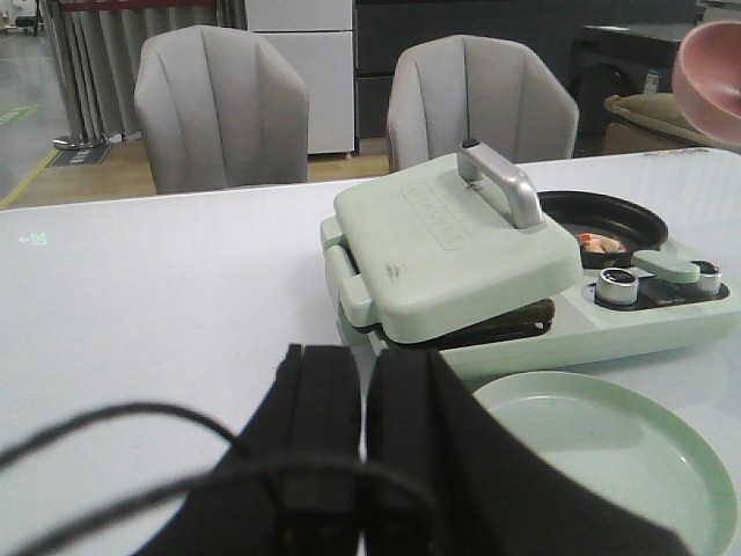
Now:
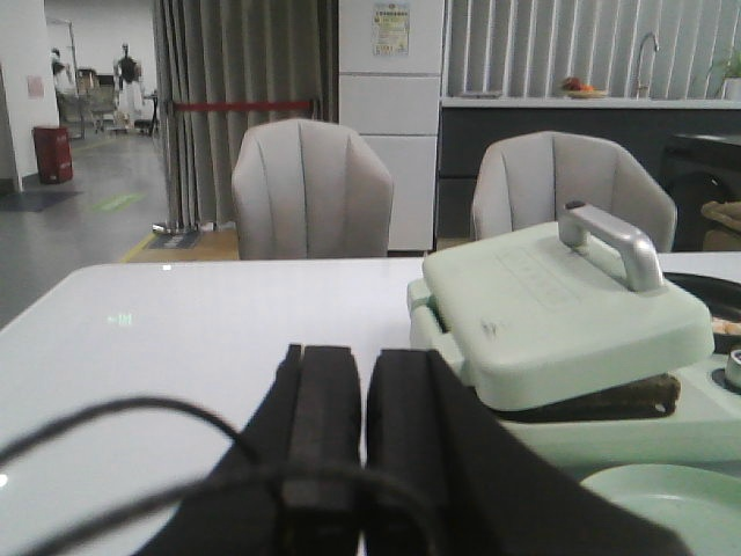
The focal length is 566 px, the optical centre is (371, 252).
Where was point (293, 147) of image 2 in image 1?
[198, 58]
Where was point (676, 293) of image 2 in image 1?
[553, 228]
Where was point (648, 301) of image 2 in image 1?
[529, 237]
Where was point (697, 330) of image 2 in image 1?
[568, 262]
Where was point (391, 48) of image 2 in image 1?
out of view
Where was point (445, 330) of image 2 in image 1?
[356, 271]
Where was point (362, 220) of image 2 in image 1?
[280, 133]
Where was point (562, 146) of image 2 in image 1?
[472, 50]
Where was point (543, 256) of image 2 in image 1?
[443, 192]
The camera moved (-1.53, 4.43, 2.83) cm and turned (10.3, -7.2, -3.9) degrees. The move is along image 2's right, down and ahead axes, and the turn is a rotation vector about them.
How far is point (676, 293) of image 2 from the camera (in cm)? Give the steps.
Same point in image 1: (553, 228)
Lens distortion: small
Without the rotation = (553, 228) rotated by (-10.3, 7.2, 3.9) degrees = (636, 348)
Parallax in y = 348 - 293 = 55 px
Pixels from centre = 348 - 252 = 96 px
Depth = (focal length * move down - pixels from centre * move ahead) / parallax = (566 * 4.43 - 96 * 2.83) / 55 = (2507.38 - 271.68) / 55 = 2235.7 / 55 = 40.6 cm
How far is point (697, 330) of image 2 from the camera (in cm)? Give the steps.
Same point in image 1: (568, 262)
Lens distortion: small
Without the rotation = (568, 262) rotated by (-10.3, 7.2, 3.9) degrees = (653, 386)
Parallax in y = 386 - 330 = 56 px
Pixels from centre = 386 - 252 = 134 px
Depth = (focal length * move down - pixels from centre * move ahead) / parallax = (566 * 4.43 - 134 * 2.83) / 56 = (2507.38 - 379.22) / 56 = 2128.16 / 56 = 38.0 cm
